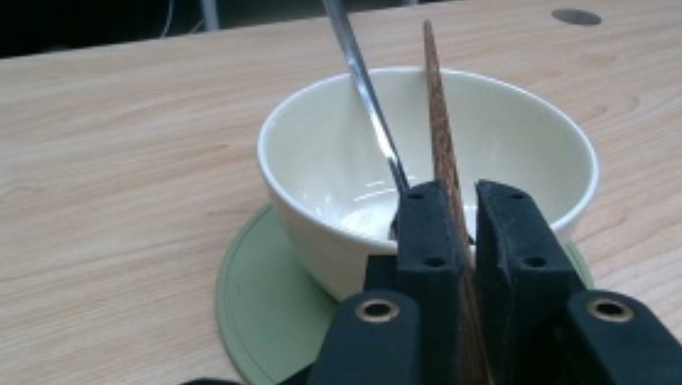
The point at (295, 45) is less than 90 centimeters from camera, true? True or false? true
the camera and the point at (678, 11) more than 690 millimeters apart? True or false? false
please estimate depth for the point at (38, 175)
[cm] 29.5
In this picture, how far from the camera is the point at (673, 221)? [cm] 25.7
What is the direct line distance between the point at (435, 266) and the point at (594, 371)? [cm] 2.8
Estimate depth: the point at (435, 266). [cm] 8.0
